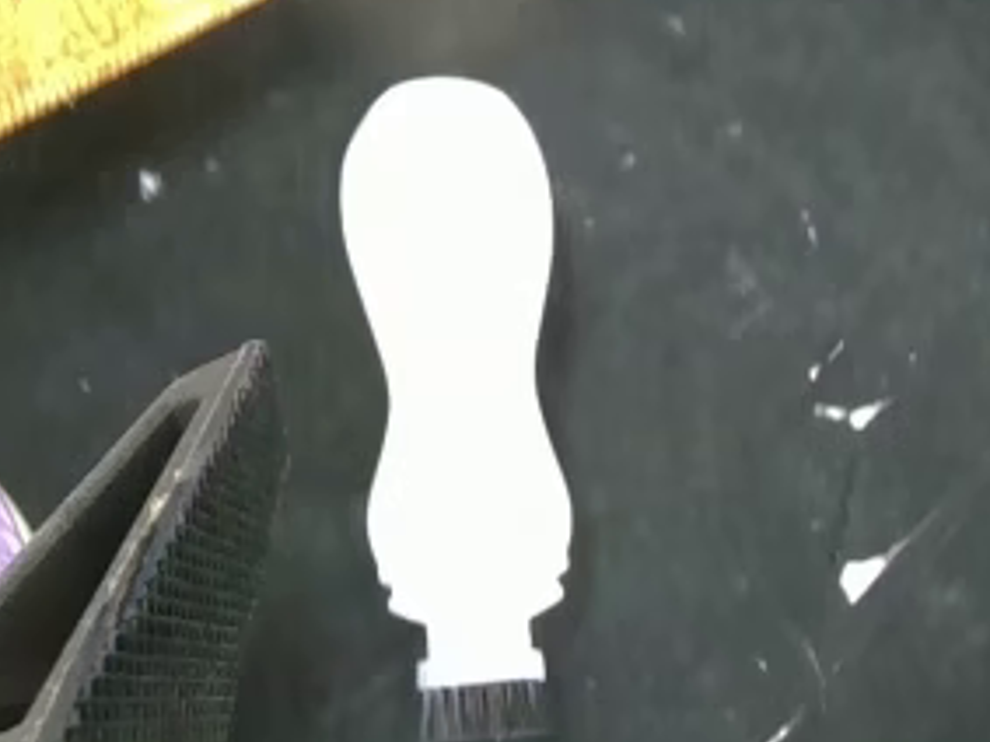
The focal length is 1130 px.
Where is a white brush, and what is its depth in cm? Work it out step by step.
Location: (446, 194)
Edge pixels: (439, 77), (478, 741)
Size in the image = sqrt((478 - 439)**2 + (741 - 77)**2) = 665 px
True size ~ 15.0 cm
Distance from the camera = focal length * true size / size in the image = 1130 * 15.0 / 665 = 25.5 cm
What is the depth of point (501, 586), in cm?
23.3
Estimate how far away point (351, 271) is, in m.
0.27
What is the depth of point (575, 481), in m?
0.27
